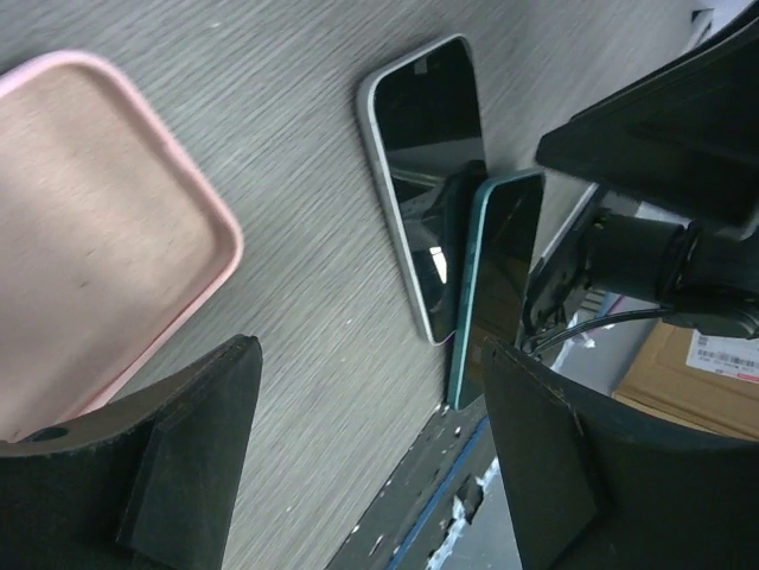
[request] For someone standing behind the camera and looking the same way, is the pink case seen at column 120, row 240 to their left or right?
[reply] left
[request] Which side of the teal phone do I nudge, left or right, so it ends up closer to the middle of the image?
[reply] right
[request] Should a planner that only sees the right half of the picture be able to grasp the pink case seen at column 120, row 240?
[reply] no
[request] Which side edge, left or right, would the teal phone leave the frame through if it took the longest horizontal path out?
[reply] left
